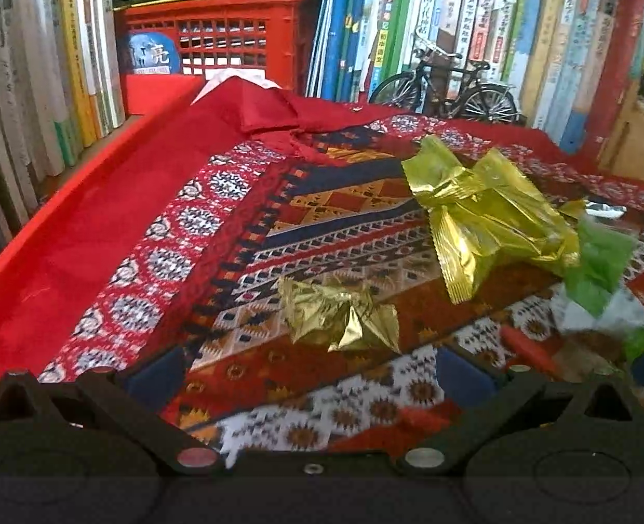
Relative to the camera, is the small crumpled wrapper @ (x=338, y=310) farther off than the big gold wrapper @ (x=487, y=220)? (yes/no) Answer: no
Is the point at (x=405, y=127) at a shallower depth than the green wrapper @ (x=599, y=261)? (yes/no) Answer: no
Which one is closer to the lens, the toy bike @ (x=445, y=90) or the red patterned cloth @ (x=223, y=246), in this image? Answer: Between the toy bike @ (x=445, y=90) and the red patterned cloth @ (x=223, y=246), the lens is nearest to the red patterned cloth.
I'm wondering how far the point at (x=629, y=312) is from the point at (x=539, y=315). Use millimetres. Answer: The vector from the point at (x=539, y=315) to the point at (x=629, y=312) has a length of 63 mm.
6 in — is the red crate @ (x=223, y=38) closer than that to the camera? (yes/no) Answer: no
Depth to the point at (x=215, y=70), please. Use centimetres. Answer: Relative to the camera, the point at (x=215, y=70) sits at a depth of 37.1 cm.
